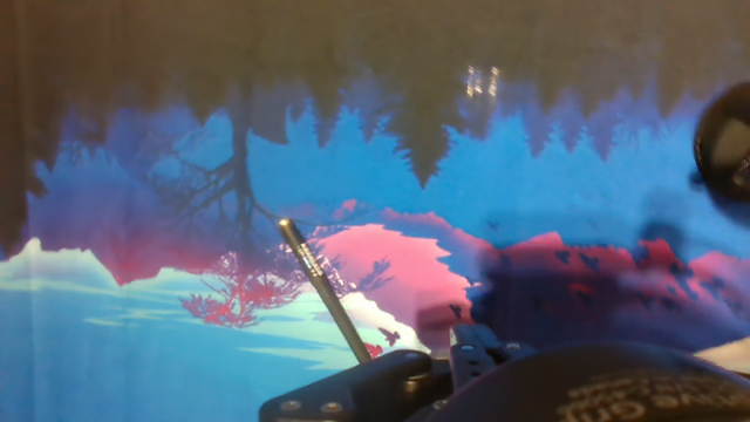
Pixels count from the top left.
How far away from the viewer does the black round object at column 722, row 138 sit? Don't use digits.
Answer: Thirty-eight centimetres.
